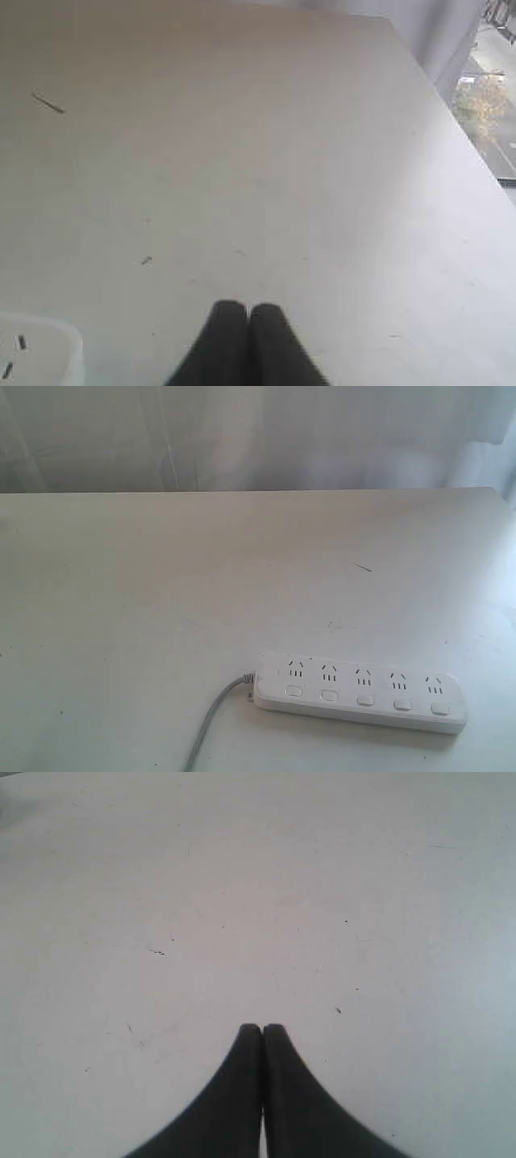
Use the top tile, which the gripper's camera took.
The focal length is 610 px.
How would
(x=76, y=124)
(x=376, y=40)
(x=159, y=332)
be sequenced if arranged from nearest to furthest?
(x=159, y=332) < (x=76, y=124) < (x=376, y=40)

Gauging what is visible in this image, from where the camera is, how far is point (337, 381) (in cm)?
29.1

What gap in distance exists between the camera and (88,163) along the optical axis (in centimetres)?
41.1

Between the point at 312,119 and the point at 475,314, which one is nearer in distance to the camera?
the point at 475,314

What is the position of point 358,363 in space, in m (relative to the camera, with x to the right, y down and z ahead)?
(0.049, 0.083, 0.302)

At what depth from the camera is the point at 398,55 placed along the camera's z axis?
0.629 m

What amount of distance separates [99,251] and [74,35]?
31.0 cm

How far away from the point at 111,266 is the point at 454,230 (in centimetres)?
21.9

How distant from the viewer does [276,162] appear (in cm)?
43.9

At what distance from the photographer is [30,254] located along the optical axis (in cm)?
33.5

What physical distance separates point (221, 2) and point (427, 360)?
1.678ft

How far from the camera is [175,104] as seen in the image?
0.492m

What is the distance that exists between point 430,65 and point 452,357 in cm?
64.2

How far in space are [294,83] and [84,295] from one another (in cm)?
30.5

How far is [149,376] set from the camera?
0.923ft

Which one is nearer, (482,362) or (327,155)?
(482,362)

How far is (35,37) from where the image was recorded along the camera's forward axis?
1.841 ft

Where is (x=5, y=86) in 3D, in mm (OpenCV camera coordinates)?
(-200, -84, 480)

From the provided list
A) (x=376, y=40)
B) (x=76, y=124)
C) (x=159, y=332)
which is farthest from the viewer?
(x=376, y=40)

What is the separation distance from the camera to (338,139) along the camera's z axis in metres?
0.477

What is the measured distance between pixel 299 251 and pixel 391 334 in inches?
2.89

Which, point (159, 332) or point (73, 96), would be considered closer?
point (159, 332)

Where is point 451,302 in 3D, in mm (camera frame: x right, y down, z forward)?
(108, 61, 344)
